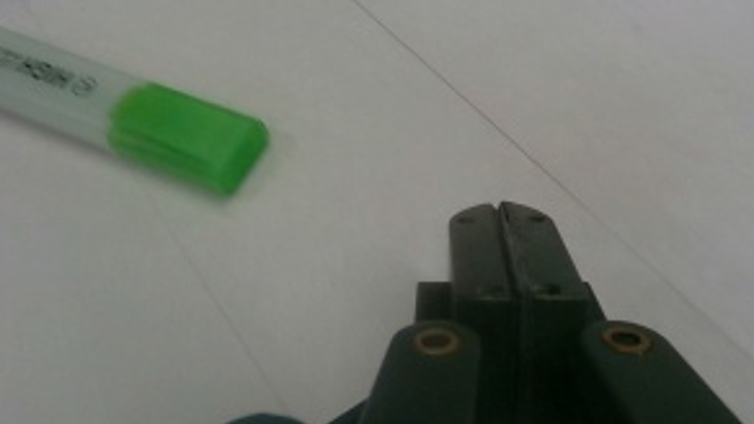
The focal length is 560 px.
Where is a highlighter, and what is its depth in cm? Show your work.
Position in the image: (187, 135)
Opposite edges: (79, 138), (105, 68)
Apparent span = sqrt((105 - 79)^2 + (138 - 68)^2) = 75 px
Actual span ≈ 2.2 cm
Depth = focal length * actual span / apparent span = 560 * 2.2 / 75 = 16.4 cm
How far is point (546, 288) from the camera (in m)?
0.080
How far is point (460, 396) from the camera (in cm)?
6.2
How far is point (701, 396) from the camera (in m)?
0.062
